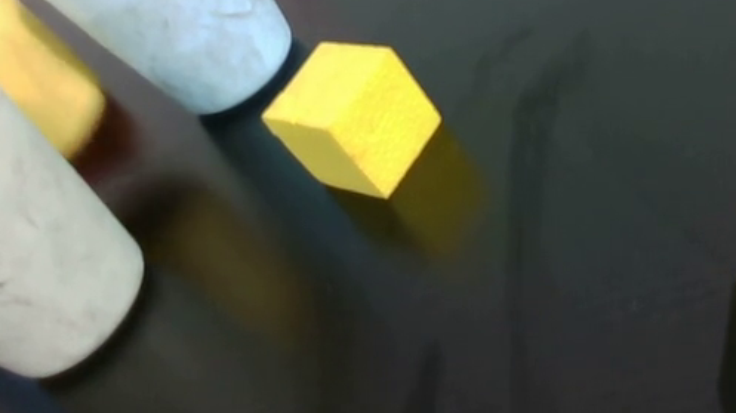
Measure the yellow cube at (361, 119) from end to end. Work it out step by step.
Physical span ≈ 4.5 cm
Edge pixels: (300, 70), (414, 162)
Span in pixels = √((414 - 300)² + (162 - 70)²) = 146 px
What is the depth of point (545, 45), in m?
0.28
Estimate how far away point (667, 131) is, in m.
0.23
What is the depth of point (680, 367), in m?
0.19
